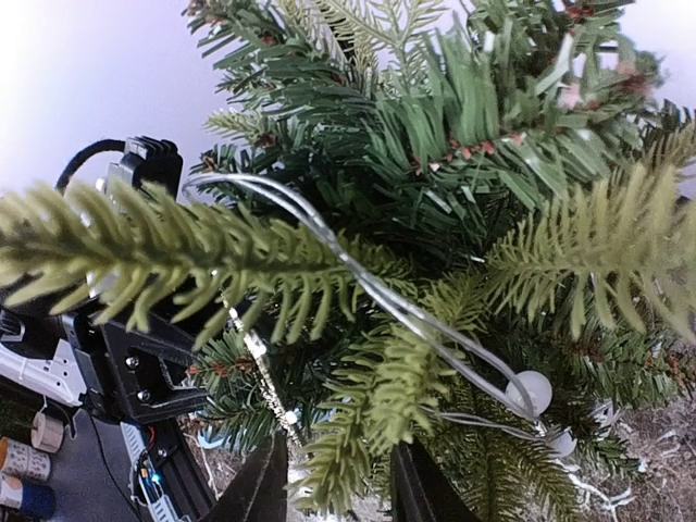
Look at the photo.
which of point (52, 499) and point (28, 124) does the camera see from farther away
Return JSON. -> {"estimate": "point (52, 499)"}
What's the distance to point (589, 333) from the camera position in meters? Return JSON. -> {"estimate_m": 0.091}
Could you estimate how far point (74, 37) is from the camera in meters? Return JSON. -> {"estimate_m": 0.398}
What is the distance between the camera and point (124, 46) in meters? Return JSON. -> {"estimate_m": 0.457}
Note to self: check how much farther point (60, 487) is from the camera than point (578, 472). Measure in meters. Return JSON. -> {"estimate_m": 0.273}
